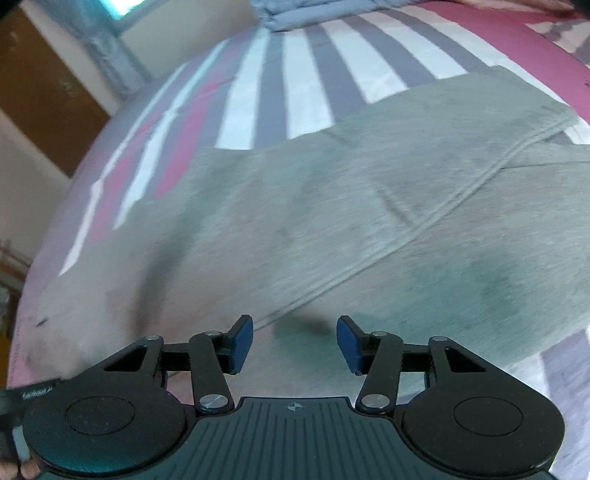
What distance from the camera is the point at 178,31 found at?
3.671 feet

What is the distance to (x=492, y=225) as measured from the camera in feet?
0.531

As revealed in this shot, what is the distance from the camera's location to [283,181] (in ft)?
0.857

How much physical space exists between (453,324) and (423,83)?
28.5 cm

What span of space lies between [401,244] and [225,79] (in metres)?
0.543

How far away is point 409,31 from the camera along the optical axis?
1.155 feet

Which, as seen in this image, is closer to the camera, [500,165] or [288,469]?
[288,469]

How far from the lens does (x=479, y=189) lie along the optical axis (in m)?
0.177

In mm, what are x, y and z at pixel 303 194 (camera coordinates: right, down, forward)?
(11, -54, 242)

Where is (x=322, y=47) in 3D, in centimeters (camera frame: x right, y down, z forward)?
(6.0, -39.8, 41.6)

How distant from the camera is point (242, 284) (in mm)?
213

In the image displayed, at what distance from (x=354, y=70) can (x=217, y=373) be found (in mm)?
411

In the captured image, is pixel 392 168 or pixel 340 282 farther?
pixel 392 168

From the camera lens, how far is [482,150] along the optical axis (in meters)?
0.190

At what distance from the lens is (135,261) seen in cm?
27.8

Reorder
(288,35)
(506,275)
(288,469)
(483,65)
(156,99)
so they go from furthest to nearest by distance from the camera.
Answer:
(156,99) → (288,35) → (483,65) → (506,275) → (288,469)

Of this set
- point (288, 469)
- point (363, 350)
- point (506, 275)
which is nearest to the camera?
point (288, 469)

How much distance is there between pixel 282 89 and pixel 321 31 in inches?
11.95

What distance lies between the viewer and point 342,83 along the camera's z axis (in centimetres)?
31.6

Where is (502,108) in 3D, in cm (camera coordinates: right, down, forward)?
(23.2, -16.0, 20.1)

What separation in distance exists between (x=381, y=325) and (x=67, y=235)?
68.1 cm

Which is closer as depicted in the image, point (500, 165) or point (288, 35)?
point (500, 165)

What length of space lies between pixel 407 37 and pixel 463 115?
27.4 cm
